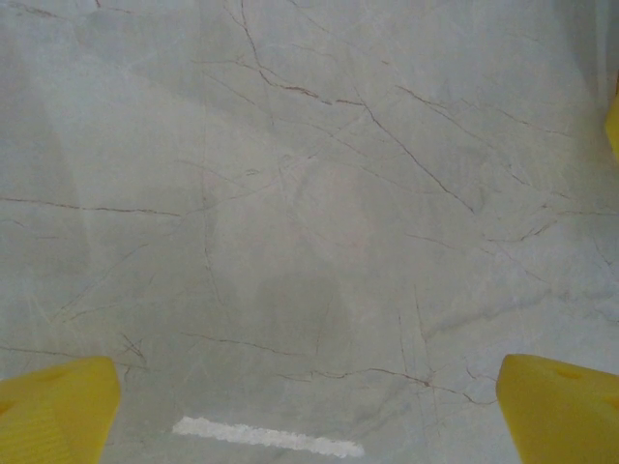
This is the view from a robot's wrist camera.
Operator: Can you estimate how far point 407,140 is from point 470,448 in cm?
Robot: approx. 12.2 cm
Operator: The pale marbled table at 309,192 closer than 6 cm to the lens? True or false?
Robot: false
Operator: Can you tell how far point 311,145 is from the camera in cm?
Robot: approx. 12.2 cm
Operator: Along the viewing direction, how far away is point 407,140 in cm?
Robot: approx. 13.4 cm
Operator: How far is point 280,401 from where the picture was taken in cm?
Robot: approx. 12.1 cm
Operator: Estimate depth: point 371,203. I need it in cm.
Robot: approx. 13.0 cm
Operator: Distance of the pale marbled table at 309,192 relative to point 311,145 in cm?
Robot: approx. 1.5 cm
